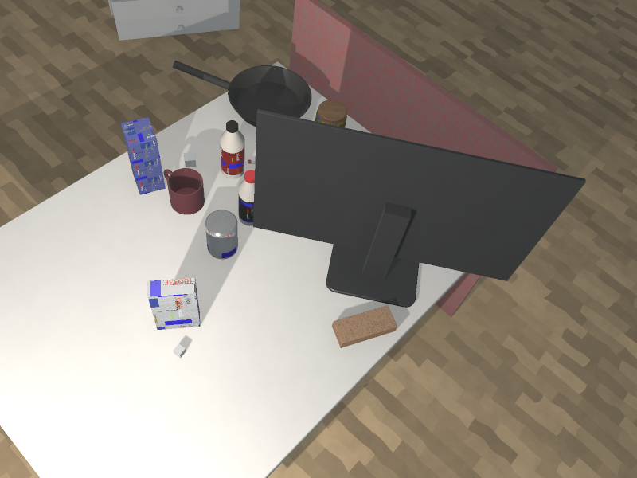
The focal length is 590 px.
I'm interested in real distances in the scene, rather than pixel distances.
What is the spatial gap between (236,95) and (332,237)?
23.71 inches

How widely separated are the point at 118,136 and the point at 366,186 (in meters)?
1.53

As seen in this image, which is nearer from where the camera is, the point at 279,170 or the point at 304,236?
the point at 279,170

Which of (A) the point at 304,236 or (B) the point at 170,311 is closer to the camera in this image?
(B) the point at 170,311

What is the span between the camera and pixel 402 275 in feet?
4.73

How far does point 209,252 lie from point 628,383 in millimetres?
1552

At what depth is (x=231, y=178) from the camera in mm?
1556

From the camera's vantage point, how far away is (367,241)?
1348 mm

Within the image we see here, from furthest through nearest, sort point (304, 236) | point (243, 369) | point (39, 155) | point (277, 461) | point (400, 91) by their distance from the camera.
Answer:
point (39, 155), point (400, 91), point (304, 236), point (243, 369), point (277, 461)

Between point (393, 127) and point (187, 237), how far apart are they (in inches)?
27.25

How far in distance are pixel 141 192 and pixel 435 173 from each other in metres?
0.77

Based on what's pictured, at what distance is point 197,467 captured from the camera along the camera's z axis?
1.16 meters

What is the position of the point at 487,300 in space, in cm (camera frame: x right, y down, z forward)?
(62.2, 22.7, 215.5)

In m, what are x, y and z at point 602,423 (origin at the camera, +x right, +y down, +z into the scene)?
(0.944, 0.613, 1.950)

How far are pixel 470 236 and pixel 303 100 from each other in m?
0.71

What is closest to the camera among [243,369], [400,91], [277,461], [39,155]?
[277,461]

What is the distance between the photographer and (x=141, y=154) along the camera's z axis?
4.519ft

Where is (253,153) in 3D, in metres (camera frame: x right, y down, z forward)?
(-0.178, -0.235, 1.612)

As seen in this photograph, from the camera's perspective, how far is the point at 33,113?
2.39m

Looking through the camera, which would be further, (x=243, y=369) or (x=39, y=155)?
(x=39, y=155)

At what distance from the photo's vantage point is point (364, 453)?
71.30 inches

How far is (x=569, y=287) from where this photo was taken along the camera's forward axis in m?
2.23

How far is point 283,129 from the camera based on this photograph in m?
1.09
